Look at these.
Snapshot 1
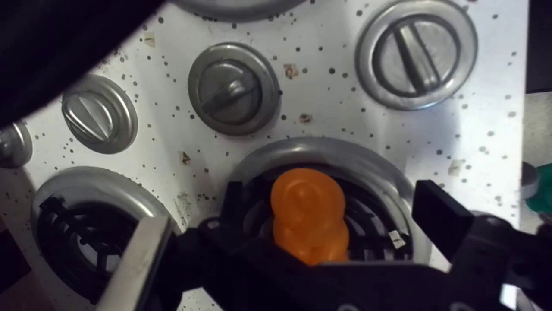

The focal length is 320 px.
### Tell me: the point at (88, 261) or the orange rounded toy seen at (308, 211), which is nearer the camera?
the orange rounded toy seen at (308, 211)

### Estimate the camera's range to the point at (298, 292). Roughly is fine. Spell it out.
seven centimetres

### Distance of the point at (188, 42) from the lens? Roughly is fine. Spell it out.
eighteen centimetres

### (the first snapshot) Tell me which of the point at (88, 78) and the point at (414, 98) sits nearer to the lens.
the point at (414, 98)

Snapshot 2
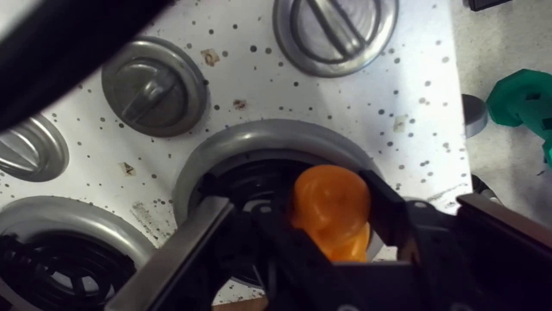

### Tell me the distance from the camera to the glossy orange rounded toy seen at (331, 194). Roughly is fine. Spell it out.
fourteen centimetres

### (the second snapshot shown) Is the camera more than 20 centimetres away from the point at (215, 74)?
no

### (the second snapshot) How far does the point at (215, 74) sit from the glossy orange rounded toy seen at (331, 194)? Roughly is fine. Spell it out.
eight centimetres

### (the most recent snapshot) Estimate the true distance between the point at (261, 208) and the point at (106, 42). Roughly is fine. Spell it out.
eleven centimetres

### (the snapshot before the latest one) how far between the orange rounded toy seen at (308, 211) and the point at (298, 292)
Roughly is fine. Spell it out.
eight centimetres

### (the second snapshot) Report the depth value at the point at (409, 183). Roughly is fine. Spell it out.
eighteen centimetres

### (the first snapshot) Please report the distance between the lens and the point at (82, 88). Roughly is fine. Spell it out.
twenty centimetres

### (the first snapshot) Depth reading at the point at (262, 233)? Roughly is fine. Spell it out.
nineteen centimetres

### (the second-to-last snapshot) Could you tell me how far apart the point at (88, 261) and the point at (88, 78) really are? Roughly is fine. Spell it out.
fifteen centimetres

